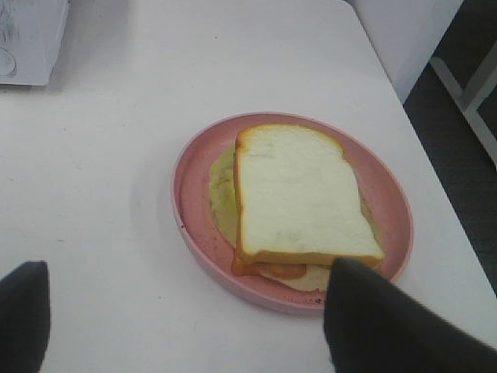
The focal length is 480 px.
Input: Which way, and how far, should the hand shift sideways to be centered on the round pink plate at pixel x=194, y=181, in inches?
Output: 0.5 inches to the right.
Input: need to line the fingers up with the sandwich at pixel x=297, y=197, which way, left or right?
Output: Right.
Input: What depth would a depth sensor at the camera report for the sandwich at pixel x=297, y=197, in inches?
Output: 15.4 inches.
